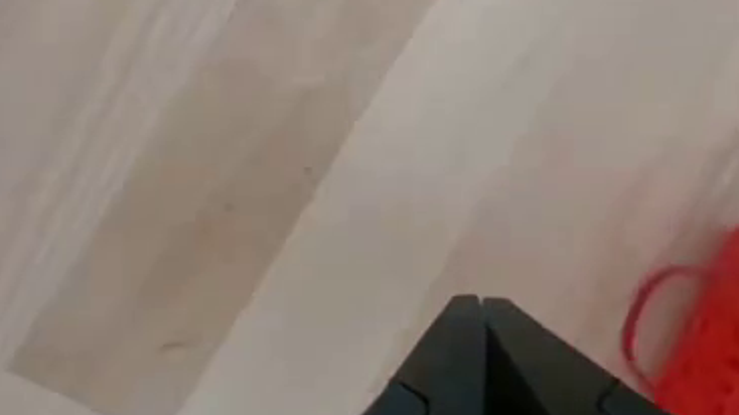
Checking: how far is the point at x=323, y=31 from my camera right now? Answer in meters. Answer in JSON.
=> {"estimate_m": 0.195}
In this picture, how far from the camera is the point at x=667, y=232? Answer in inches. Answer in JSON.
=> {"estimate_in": 8.4}
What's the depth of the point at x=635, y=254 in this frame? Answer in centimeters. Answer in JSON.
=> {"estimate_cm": 21.3}
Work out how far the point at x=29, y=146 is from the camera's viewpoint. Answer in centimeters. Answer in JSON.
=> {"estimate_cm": 18.7}
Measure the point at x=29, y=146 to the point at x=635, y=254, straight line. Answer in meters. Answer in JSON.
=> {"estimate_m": 0.188}
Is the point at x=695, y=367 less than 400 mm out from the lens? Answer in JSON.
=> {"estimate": true}
